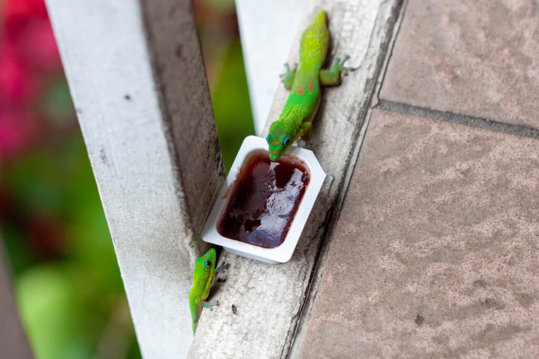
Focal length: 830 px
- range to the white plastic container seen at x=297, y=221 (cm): 30
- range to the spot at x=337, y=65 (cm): 35
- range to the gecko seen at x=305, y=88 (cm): 34
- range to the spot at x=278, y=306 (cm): 29
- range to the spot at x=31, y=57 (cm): 40
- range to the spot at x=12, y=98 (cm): 39
